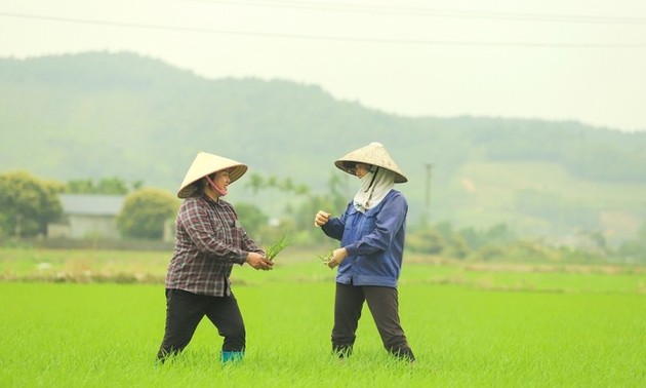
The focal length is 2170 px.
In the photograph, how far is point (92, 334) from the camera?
22.5m

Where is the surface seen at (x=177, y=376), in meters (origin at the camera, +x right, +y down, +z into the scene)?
(-0.90, 1.13, 13.49)

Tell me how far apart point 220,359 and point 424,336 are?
887cm

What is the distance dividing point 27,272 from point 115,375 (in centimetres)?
3520

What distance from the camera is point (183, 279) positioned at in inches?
578

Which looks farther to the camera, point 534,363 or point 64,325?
point 64,325

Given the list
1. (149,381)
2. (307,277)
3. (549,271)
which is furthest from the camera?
(549,271)

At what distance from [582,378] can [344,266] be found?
1.98 m

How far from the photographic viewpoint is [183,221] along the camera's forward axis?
1459 cm

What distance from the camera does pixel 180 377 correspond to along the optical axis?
44.0 feet

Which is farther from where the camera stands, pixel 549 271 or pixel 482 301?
pixel 549 271

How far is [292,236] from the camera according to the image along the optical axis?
16.7 m

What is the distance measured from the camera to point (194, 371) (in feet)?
45.6

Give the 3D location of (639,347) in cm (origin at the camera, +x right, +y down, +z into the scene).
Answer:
(302, 146, 2072)

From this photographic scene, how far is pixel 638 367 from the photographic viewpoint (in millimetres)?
16672

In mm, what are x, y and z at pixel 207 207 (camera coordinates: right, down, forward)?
(-787, 94, 14812)

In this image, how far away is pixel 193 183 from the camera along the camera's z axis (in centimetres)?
1484

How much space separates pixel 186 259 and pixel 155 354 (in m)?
2.49

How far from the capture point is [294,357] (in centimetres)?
1656

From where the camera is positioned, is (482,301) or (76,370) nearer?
(76,370)

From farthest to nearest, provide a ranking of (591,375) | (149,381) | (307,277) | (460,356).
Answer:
(307,277)
(460,356)
(591,375)
(149,381)

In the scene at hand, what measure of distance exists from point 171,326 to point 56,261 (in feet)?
175

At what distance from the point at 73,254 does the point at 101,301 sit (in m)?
41.3
